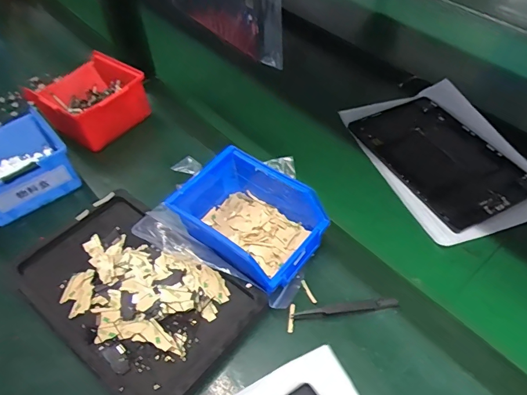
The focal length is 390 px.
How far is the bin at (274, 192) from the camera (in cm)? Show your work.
Edge pixels: (191, 177), (306, 263)
Actual size across the line of sight ≈ 15.8 cm
Size in pixels = sqrt((306 - 191)^2 + (263 - 177)^2) = 144 px
Depth = focal length * actual size / size in pixels = 390 * 15.8 / 144 = 42.8 cm
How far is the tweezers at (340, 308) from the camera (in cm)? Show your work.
Edge pixels: (294, 314), (397, 302)
Actual size across the line of sight ≈ 10.6 cm
Size in pixels = sqrt((397 - 294)^2 + (314 - 302)^2) = 104 px
Depth = focal length * actual size / size in pixels = 390 * 10.6 / 104 = 39.8 cm
